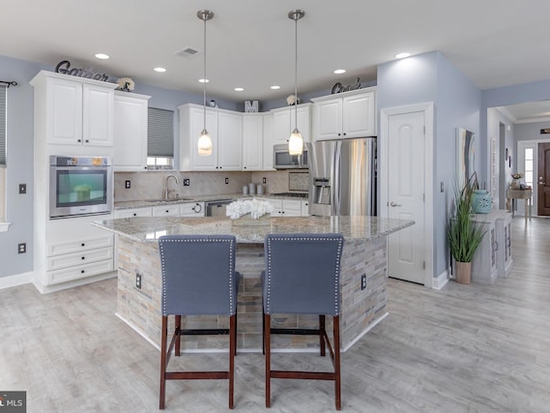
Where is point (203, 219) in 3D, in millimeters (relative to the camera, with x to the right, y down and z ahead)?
(-635, 111, 3183)

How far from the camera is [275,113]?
19.4ft

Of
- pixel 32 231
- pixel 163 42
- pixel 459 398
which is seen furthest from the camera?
pixel 32 231

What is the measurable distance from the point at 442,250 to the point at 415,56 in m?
2.20

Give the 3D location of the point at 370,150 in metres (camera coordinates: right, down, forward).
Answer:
(1.16, -0.68, 4.40)

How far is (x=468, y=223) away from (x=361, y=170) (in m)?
1.34

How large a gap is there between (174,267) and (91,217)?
2686mm

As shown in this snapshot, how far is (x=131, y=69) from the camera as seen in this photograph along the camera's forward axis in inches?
175

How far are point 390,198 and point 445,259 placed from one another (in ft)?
3.14

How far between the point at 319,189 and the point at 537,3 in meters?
2.85

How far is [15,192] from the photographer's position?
159 inches

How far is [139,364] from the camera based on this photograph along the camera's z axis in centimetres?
242

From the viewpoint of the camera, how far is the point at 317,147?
4.87 m

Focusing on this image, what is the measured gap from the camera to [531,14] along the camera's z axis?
304 cm

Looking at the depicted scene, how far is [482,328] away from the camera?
2.99 m

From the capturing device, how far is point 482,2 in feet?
9.24

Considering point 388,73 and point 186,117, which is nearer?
point 388,73

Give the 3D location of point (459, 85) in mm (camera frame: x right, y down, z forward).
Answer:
(2363, -1548, 4656)

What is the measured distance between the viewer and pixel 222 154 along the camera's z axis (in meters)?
5.92

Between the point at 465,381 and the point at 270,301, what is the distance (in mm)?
1329

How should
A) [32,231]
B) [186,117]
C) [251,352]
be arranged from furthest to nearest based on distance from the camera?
[186,117] → [32,231] → [251,352]

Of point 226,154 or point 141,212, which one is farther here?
point 226,154
